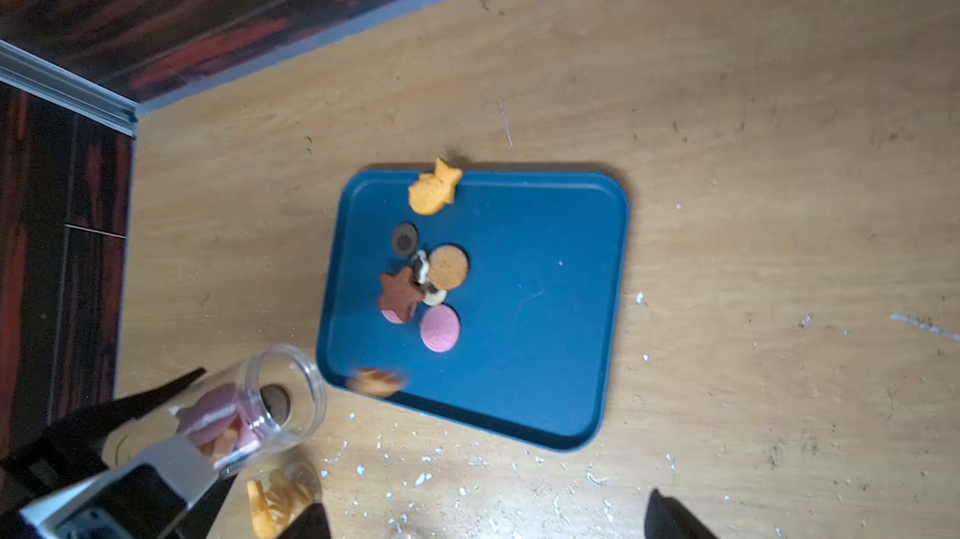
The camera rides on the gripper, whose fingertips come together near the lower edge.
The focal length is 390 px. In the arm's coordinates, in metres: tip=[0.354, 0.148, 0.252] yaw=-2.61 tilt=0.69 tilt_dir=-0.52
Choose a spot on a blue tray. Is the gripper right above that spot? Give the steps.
Blue tray: at (536, 227)
Spot straight below the gripper: (596, 407)
Offset right in the image: about -0.049 m
Offset up in the image: about 0.146 m
Image right, in the arm's axes = (cos(yaw), sin(yaw)) = (cos(-2.61), sin(-2.61)) = (-0.862, -0.507)
Image up, in the arm's axes = (-sin(yaw), cos(yaw)) = (0.507, -0.862)
Move = offset right * image right + offset up * image up = -0.049 * (-0.862, -0.507) + 0.146 * (0.507, -0.862) = (0.116, -0.101) m
Target = tip + move = (0.354, 0.148) + (0.116, -0.101) = (0.470, 0.047) m
Distance to move = sqrt(0.116^2 + (-0.101)^2) = 0.154 m
Lined up (within 0.02 m)? 0.154 >= 0.02, so no
